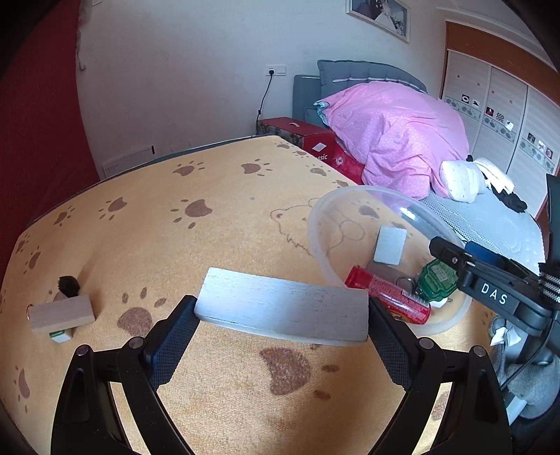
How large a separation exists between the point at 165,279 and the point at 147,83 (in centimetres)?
143.4

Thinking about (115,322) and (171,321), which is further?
(115,322)

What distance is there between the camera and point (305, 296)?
10.6 centimetres

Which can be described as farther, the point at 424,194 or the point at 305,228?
the point at 424,194

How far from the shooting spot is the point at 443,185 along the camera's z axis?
36.47 inches

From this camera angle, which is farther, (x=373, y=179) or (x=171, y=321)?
(x=373, y=179)

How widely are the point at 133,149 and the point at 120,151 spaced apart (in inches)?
4.14

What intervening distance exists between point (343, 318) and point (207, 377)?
0.411 feet

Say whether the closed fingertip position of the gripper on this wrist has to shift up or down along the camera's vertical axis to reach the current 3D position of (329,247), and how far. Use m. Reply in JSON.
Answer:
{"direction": "up", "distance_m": 0.023}

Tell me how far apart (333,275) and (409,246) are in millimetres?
156

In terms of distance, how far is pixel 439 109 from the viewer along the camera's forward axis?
1.123m

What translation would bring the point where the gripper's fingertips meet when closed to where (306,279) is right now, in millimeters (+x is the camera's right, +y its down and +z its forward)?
(27, 8, 88)

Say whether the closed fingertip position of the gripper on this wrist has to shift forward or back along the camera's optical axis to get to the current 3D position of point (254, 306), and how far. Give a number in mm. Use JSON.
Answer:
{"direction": "back", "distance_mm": 28}

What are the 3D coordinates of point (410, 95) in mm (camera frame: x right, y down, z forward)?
(920, -1006, 1061)

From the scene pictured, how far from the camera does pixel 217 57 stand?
101.6 cm

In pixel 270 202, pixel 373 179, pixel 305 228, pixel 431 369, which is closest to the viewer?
pixel 431 369

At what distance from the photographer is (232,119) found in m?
1.367

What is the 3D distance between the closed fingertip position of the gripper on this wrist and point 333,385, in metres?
0.097

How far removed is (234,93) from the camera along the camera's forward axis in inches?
49.15

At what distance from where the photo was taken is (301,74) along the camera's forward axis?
1350 mm

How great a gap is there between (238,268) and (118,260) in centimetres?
16.1

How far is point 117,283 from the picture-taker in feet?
0.632

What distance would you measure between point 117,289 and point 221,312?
0.585ft

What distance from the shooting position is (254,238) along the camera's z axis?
0.842 ft

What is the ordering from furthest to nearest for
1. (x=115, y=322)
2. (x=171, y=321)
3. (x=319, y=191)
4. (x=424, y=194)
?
(x=424, y=194), (x=319, y=191), (x=115, y=322), (x=171, y=321)

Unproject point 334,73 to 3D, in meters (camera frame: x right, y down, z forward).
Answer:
(0.401, -1.220, 1.217)

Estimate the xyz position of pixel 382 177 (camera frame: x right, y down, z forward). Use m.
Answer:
(0.562, -0.329, 1.056)
